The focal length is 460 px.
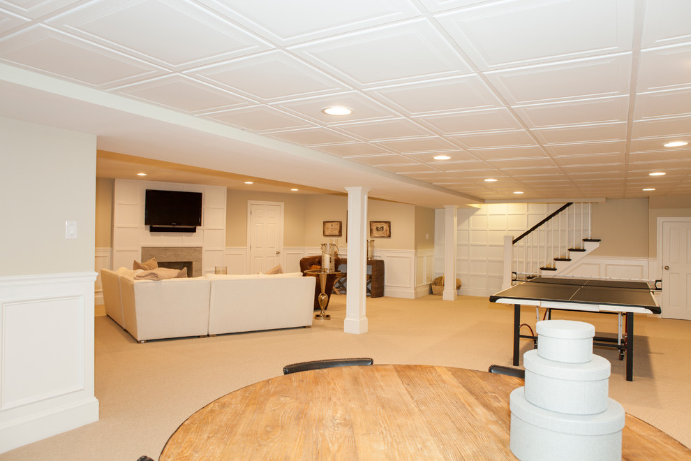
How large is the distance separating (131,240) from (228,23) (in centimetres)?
771

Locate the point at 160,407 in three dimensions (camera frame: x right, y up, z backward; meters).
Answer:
(-1.42, -1.36, -3.56)

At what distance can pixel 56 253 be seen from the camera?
310 cm

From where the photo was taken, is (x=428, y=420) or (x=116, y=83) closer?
(x=428, y=420)

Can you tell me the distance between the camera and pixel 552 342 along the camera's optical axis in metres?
1.13

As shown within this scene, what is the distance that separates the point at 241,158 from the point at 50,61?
2.09m

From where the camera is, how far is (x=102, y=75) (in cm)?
239

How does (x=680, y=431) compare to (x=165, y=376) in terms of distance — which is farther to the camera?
(x=165, y=376)

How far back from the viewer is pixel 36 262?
3.01 metres

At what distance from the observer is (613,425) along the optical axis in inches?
41.3

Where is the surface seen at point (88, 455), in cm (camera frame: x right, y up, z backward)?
(-154, -135, -278)

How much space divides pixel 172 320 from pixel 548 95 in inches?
187

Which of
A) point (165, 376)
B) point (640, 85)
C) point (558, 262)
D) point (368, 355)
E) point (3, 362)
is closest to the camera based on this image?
point (640, 85)

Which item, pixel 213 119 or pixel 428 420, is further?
pixel 213 119

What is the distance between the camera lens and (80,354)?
327 cm

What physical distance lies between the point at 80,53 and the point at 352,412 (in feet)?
6.43

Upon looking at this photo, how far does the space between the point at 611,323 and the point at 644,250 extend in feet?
7.31

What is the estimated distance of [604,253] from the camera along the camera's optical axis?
9.10m

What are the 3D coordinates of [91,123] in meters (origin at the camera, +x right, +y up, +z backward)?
(-1.65, 0.69, -3.01)

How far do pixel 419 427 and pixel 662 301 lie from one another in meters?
8.97

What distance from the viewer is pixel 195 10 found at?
171 centimetres

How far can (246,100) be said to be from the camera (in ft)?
9.19

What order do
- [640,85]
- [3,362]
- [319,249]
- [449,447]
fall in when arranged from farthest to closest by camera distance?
[319,249], [3,362], [640,85], [449,447]
